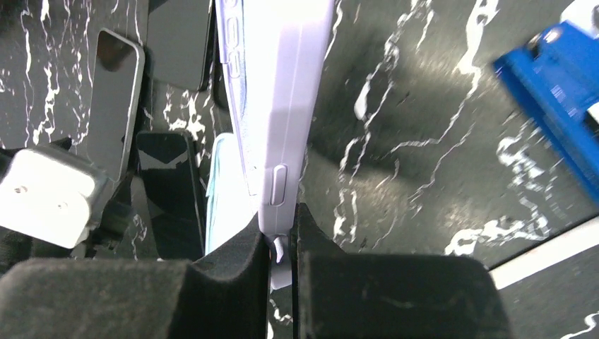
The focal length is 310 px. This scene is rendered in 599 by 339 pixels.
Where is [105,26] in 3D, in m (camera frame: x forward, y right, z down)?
(0.306, -0.197, -0.148)

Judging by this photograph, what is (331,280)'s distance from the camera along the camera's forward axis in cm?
3.2

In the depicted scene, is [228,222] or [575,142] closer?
[575,142]

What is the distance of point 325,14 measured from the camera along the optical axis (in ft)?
0.19

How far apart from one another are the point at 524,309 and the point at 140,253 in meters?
0.38

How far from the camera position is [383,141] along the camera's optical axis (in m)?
0.23

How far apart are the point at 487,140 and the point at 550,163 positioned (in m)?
0.04

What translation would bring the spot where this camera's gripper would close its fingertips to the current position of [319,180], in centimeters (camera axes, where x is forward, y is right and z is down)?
(10.2, 2.4, -1.1)

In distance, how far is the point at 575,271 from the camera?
196mm

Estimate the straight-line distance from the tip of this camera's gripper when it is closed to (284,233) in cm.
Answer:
4.7

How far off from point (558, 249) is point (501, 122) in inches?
3.43

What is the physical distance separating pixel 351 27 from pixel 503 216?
16.7cm

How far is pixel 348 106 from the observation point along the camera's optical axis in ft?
0.75

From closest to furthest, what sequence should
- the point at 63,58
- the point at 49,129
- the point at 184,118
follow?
the point at 184,118 < the point at 63,58 < the point at 49,129

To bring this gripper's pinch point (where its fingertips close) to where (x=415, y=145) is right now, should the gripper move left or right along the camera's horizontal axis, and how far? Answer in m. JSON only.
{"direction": "right", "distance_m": 0.090}

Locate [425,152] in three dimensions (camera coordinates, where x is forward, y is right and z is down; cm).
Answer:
(21.5, 8.8, -1.4)

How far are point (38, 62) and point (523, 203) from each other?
1.666 feet

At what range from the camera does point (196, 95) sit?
281 millimetres

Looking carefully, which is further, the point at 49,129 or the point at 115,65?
the point at 49,129

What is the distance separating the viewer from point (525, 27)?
0.18 m

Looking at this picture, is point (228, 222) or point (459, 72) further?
point (228, 222)

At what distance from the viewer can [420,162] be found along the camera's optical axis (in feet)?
0.72

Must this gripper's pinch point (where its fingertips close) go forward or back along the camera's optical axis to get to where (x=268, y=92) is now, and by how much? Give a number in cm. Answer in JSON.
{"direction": "back", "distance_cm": 8.3}

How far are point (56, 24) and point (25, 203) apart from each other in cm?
27.5

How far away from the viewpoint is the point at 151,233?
349 mm

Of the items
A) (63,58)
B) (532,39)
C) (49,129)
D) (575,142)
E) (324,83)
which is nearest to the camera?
(575,142)

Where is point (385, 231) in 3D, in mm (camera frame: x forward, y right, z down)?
(240, 67, 46)
